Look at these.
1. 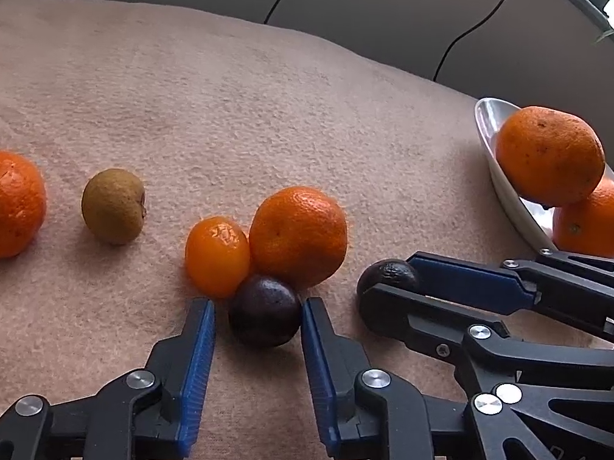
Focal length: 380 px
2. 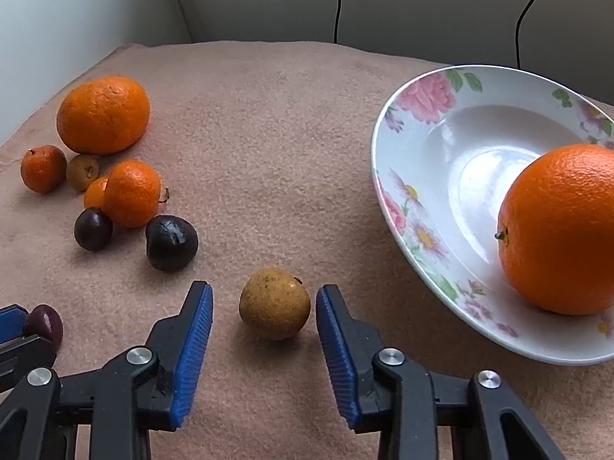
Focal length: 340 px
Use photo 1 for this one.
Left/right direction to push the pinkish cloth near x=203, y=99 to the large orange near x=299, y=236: right.
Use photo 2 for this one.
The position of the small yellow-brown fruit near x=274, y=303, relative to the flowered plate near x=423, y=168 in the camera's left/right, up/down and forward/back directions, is 7 centimetres to the left, 5 centimetres down and 3 centimetres back.
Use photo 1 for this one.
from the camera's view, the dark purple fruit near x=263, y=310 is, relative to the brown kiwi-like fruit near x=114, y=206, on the right.
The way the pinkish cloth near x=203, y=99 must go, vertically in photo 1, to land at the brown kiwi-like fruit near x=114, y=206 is down.
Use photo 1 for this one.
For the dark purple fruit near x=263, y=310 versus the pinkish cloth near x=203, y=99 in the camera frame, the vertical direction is down.
